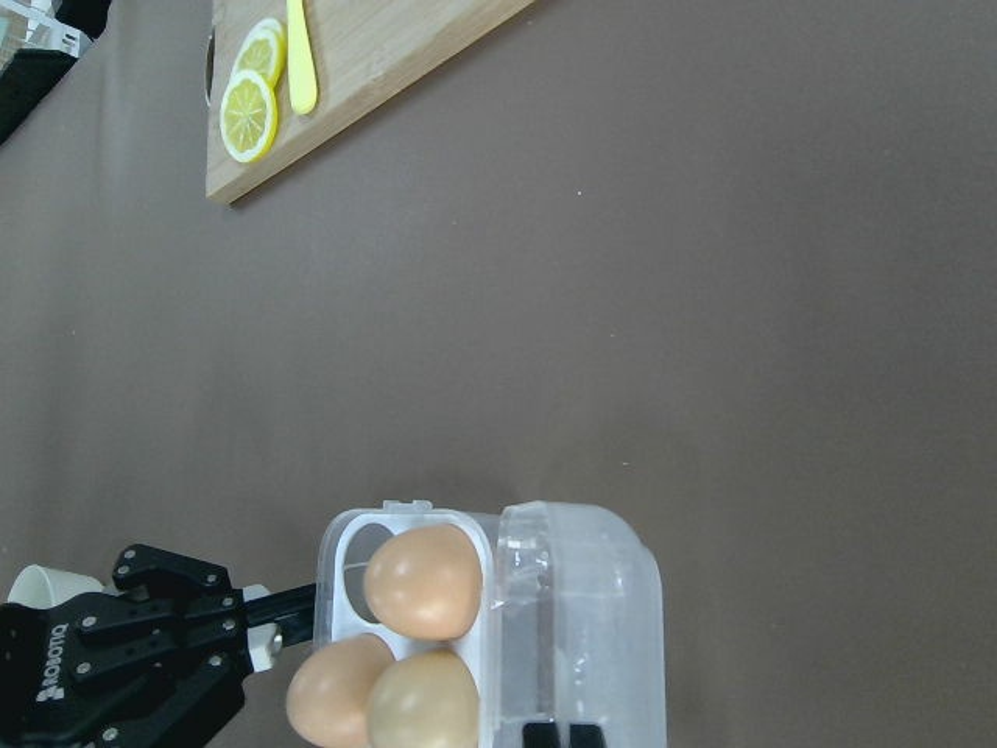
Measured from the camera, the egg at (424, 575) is 10 inches away.
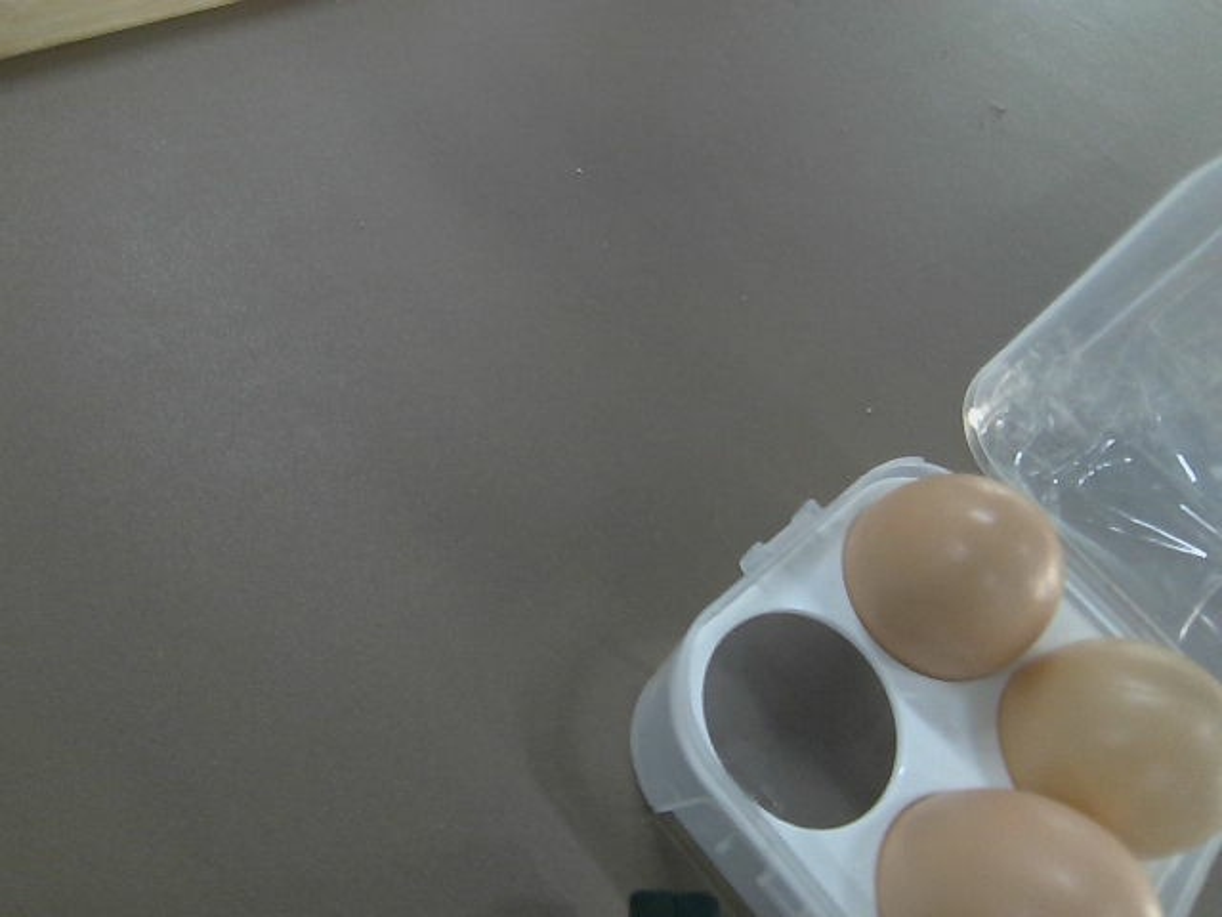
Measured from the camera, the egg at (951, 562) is 7 inches away.
